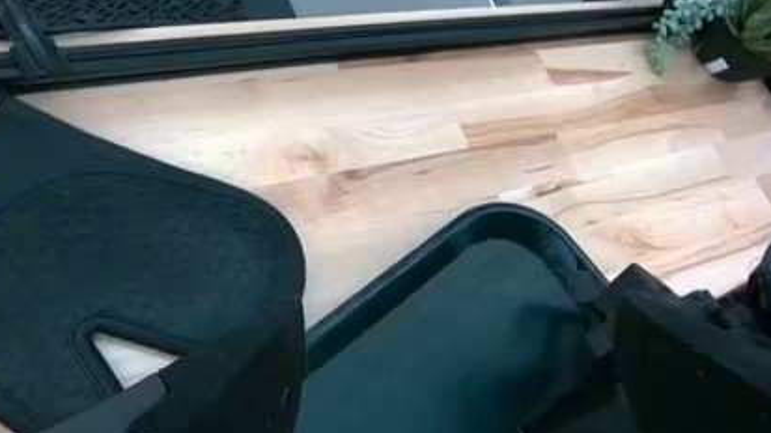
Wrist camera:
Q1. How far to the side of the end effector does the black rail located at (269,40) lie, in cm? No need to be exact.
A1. left: 12

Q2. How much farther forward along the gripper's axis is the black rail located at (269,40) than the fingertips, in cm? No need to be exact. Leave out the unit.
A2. 39

